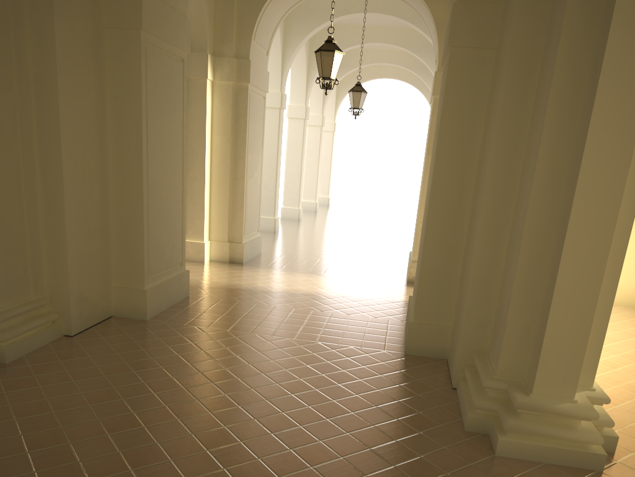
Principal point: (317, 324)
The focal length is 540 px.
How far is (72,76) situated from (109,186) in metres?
1.40

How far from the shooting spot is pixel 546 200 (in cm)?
459

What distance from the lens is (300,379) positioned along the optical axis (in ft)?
19.3

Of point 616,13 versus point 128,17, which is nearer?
point 616,13

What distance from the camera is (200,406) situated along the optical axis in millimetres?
5082

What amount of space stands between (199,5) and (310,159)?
45.2 ft

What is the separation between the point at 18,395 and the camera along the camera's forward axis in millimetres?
4993

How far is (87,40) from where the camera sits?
242 inches

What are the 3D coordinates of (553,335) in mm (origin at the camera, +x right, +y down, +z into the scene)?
(1974, 82, 4542)

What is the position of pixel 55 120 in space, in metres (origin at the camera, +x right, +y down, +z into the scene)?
(-2.83, -2.21, 5.87)

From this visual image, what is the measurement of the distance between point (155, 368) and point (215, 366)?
0.64 meters

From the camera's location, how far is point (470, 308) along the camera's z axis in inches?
224

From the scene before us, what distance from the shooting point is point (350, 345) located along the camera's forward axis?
711 cm

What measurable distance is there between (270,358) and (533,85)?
391cm

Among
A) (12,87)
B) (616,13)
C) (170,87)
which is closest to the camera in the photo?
(616,13)

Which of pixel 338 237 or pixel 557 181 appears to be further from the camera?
pixel 338 237

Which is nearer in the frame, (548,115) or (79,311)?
(548,115)

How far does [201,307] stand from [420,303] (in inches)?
133

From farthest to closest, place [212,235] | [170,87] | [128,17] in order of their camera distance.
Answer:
[212,235], [170,87], [128,17]

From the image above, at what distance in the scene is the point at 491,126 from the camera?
5484mm

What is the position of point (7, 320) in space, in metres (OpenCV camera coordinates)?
(-3.31, -0.05, 5.79)

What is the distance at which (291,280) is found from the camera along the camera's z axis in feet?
34.4

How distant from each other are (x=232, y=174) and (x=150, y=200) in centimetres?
430
